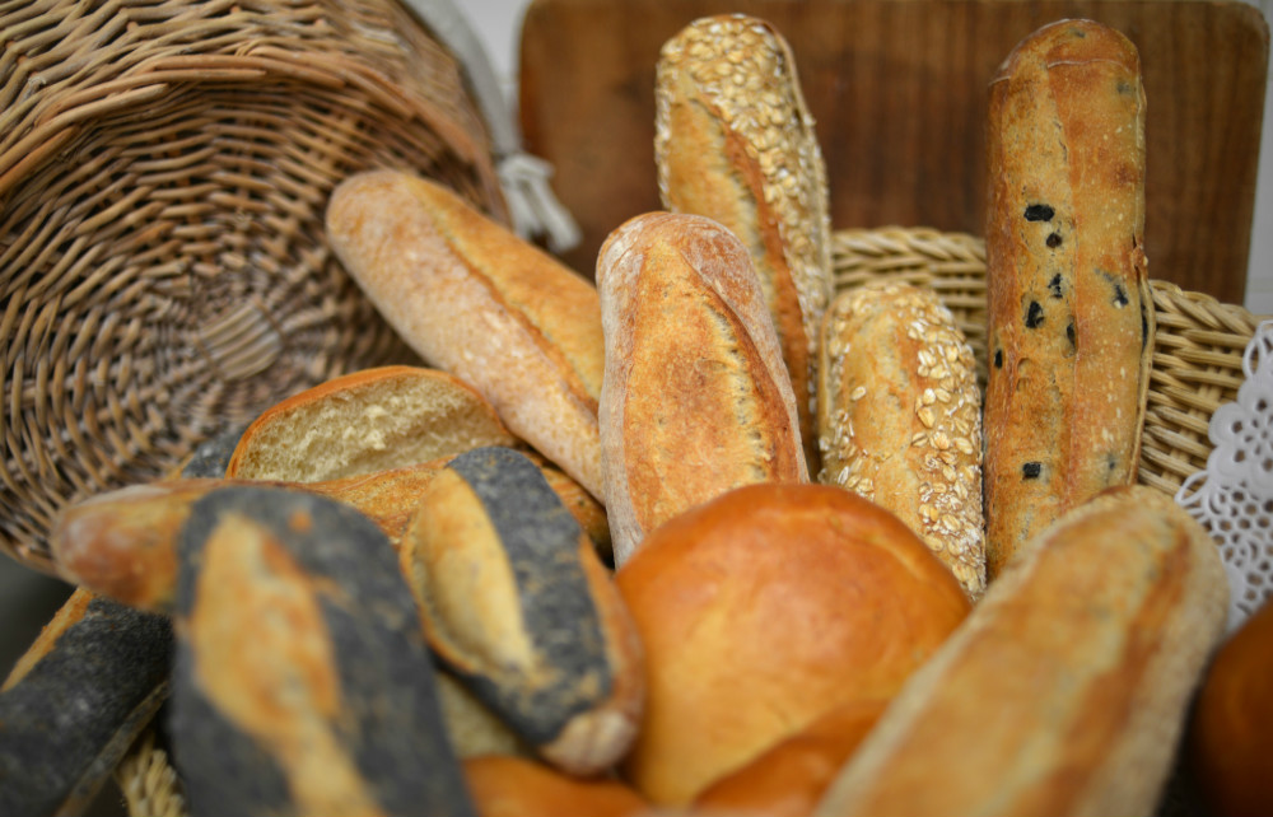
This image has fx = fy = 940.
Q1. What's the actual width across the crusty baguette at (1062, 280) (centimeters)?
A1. About 6.6 cm across.

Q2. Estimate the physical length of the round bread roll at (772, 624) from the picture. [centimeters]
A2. Somewhere around 11.2 cm.

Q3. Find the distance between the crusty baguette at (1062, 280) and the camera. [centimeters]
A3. 39.6 cm.

